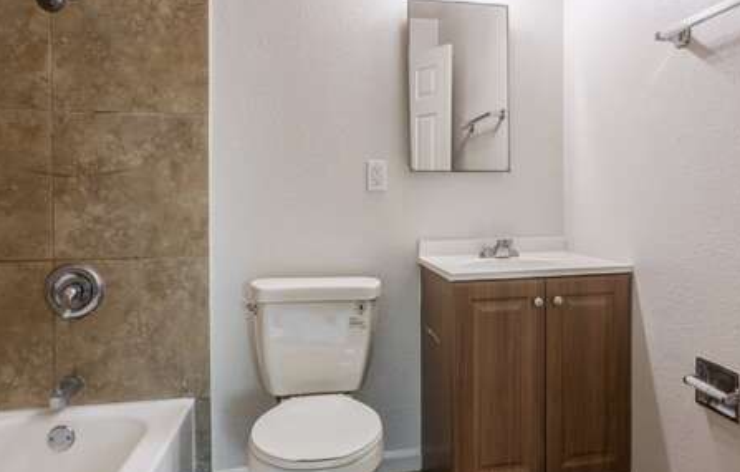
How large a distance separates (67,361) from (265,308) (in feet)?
2.27

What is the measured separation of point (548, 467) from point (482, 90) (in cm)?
138

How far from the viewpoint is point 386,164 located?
79.4 inches

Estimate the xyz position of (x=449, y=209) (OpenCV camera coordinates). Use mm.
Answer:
(327, -109, 2064)

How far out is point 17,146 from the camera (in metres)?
1.81

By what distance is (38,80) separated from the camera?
179 cm

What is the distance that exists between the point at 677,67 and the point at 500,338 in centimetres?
97

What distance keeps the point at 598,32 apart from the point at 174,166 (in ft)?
5.27

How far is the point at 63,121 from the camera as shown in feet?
5.95

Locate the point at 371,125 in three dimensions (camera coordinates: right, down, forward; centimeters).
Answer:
(1, -44, 200)

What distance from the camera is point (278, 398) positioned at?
1860 millimetres

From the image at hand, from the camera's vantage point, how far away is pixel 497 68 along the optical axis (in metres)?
2.01

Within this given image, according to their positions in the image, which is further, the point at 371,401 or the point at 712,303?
the point at 371,401

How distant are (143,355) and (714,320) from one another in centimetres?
180

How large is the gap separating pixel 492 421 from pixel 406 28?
1.46 metres

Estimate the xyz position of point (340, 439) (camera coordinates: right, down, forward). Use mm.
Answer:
(-73, 548, 1453)

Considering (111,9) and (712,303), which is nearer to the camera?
(712,303)

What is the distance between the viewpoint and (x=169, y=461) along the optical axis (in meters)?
1.63

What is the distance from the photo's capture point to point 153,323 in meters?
1.91
